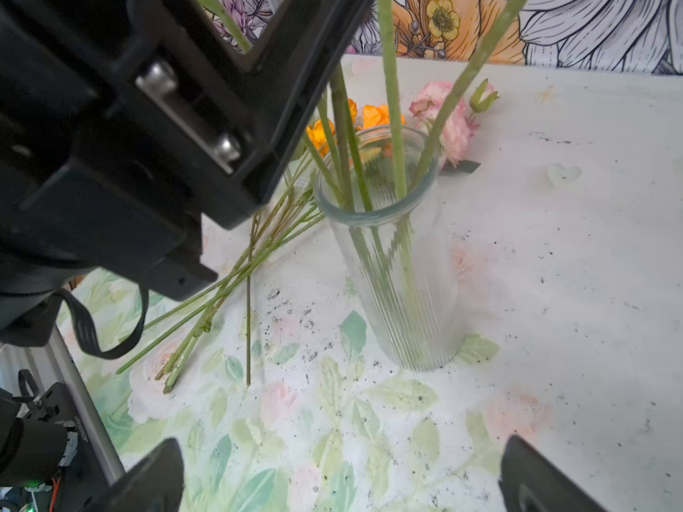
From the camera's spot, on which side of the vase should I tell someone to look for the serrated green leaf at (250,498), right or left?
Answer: left
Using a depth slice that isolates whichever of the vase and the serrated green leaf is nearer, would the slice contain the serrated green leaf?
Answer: no
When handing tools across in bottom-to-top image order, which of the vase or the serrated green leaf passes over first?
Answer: the serrated green leaf
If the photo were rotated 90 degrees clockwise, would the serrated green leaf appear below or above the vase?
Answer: above
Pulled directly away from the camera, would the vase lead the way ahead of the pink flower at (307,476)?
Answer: no
